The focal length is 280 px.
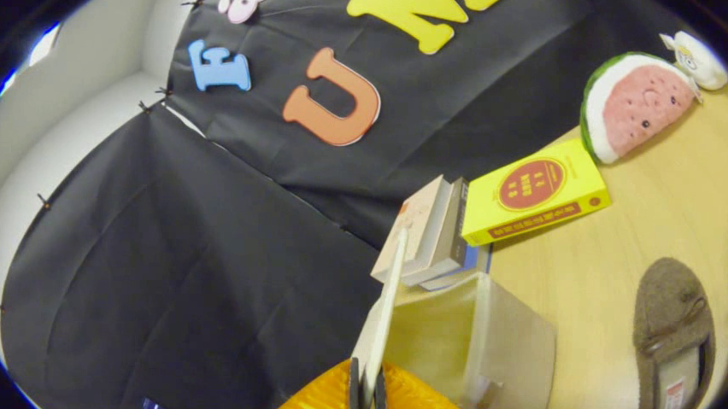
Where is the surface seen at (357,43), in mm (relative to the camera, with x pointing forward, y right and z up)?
(674, -25, 551)

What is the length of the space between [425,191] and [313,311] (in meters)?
0.678

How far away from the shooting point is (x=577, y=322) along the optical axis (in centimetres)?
22.2

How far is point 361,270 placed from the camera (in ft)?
3.593

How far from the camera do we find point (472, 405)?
119 mm

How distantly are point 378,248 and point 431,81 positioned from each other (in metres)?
0.785

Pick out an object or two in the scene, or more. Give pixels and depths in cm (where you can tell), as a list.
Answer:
- translucent storage box (504, 343): 16.7 cm
- yellow book (533, 190): 40.7 cm
- small white toy (700, 61)
- watermelon plush (636, 103)

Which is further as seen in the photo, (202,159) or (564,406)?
(202,159)

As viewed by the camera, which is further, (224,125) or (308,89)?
(224,125)

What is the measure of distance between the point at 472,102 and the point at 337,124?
1.440 ft

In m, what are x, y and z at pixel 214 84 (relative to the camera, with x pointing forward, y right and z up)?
(0.952, -0.642, 0.618)

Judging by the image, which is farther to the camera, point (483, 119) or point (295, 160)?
point (295, 160)

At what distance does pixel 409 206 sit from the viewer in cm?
75.1

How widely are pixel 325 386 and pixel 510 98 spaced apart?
2.544 ft

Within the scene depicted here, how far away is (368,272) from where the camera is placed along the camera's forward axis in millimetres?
1100

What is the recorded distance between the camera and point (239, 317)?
87.3cm

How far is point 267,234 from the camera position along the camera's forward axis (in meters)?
1.036

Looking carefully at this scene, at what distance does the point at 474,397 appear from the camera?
123mm
